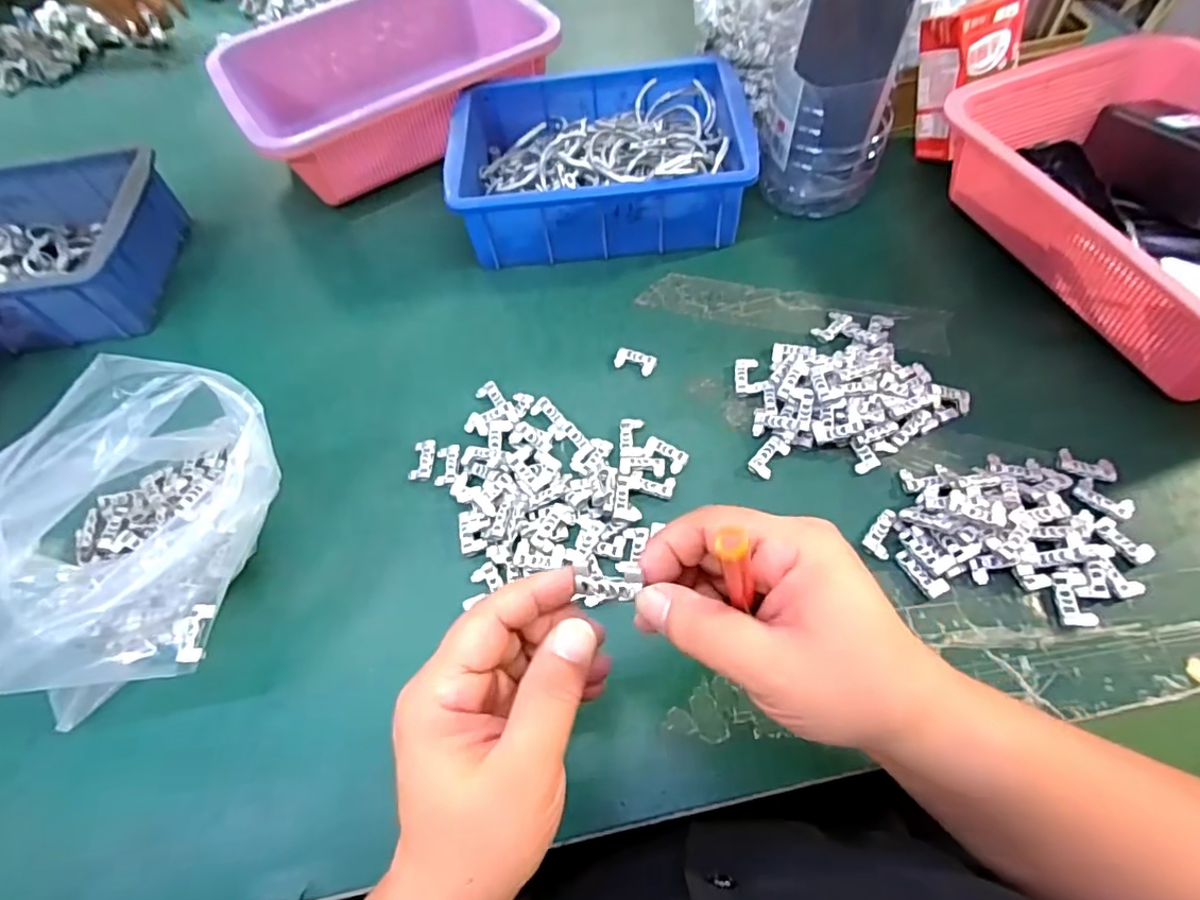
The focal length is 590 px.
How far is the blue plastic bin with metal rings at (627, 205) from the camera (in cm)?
51.9
